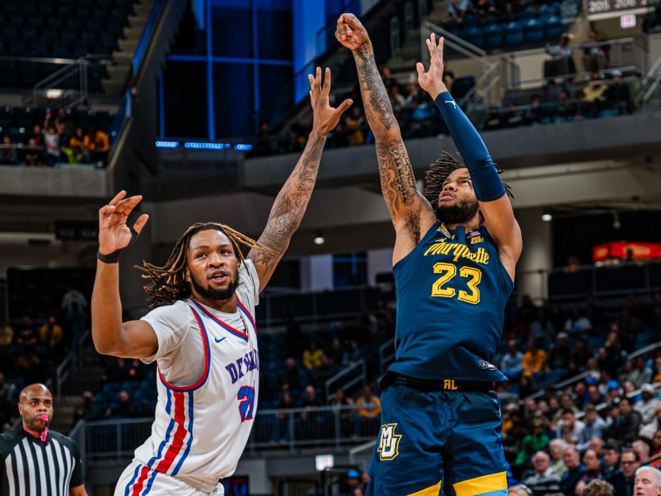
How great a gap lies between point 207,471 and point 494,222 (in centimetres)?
169

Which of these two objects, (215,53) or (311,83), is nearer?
(311,83)

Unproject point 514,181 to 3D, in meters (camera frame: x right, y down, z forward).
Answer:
(4.01, -1.45, 24.63)

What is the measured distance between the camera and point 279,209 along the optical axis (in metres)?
5.86

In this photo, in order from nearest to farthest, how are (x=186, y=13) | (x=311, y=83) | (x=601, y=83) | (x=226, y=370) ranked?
(x=226, y=370) < (x=311, y=83) < (x=601, y=83) < (x=186, y=13)

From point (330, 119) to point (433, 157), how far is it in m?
15.5

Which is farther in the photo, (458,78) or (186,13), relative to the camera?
(186,13)

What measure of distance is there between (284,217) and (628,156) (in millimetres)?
16626

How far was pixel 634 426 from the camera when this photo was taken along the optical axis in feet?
46.5

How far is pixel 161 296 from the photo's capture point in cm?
498

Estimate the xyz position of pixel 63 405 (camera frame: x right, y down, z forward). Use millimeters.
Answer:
(-5314, 3136, 22538)

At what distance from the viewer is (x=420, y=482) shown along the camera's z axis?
15.7ft

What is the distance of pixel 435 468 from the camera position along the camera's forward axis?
4.81 m

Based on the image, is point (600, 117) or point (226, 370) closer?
point (226, 370)

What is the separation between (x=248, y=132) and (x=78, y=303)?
5.51 m

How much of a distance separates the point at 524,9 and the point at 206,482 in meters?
21.6

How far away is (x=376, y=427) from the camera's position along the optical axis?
18361mm

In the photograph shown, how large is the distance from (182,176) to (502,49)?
9.03 metres

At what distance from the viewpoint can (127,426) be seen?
19.6m

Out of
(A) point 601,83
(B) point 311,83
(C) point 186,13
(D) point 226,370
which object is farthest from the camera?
(C) point 186,13

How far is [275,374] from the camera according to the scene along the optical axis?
22.2 metres

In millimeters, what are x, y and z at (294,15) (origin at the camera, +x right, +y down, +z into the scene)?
(-1089, -6956, 33936)

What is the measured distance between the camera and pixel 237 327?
4.84 meters
